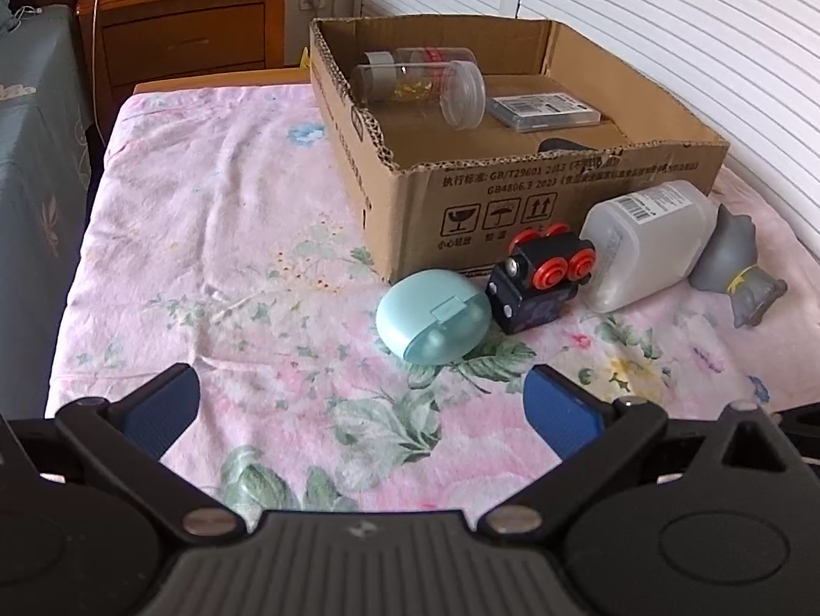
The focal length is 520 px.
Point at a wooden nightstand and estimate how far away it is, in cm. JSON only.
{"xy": [184, 23], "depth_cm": 100.6}
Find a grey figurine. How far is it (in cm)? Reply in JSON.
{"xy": [728, 267], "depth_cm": 26.6}
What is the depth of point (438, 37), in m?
0.442
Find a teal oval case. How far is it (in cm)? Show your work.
Location: (435, 314)
Opposite edges: (399, 283), (468, 352)
Size in the image = √((468 - 399)² + (352 - 283)²) = 98 px
Physical size ≈ 4.8 cm
Distance from the camera = focal length · physical size / size in the image = 520 · 4.8 / 98 = 25.5 cm
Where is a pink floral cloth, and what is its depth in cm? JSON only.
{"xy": [227, 258], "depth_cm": 28.9}
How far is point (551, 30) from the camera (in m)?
0.461
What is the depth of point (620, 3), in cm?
61.5
